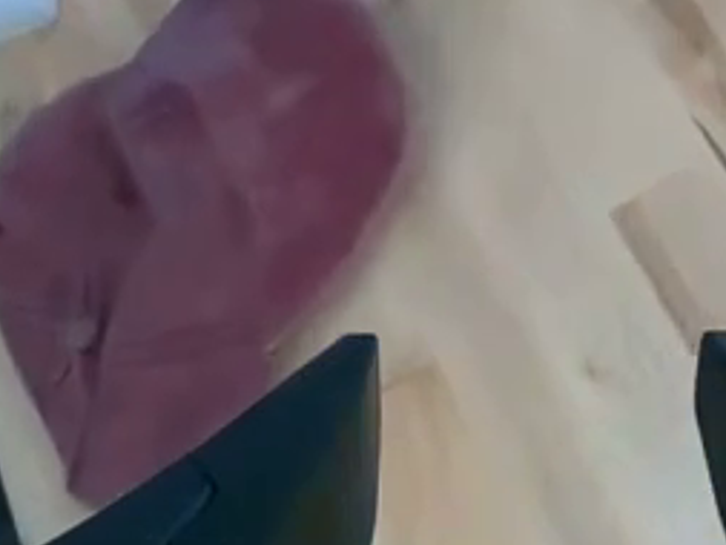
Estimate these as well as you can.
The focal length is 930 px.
Q1. Depth of the point at (18, 405) minus depth of the point at (472, 130)? Reply in plain English.
A1. Compared with the point at (472, 130), the point at (18, 405) is farther from the lens by 10.8 cm.

Q2. How far is the hat near (202, 205) located from the point at (18, 405)? Reply in plain English.
A2. The real-world distance between the hat near (202, 205) and the point at (18, 405) is approximately 16.5 cm.

Q3. What distance is the hat near (202, 205) from the camera at? Reply in plain English.
A3. In camera coordinates, the hat near (202, 205) has a depth of 39.5 cm.

Q4. The point at (64, 202) and the point at (282, 107): distance? Reply in plain English.
A4. The point at (64, 202) and the point at (282, 107) sit about 13.5 cm from each other.

Q5. Is it the point at (282, 107) or the point at (274, 451) that's farther from the camera? Reply in plain English.
A5. Between the point at (282, 107) and the point at (274, 451), the one lying at greater depth is the point at (282, 107).

Q6. Which is the more distant of the point at (420, 213) and the point at (64, 202)? Reply in plain English.
A6. Of the point at (420, 213) and the point at (64, 202), the more remote from the camera is the point at (64, 202).

Q7. Measure how far the point at (420, 213) and the point at (202, 253) are from each other. Reply in plain English.
A7. The 3D distance between the point at (420, 213) and the point at (202, 253) comes to 9.2 cm.

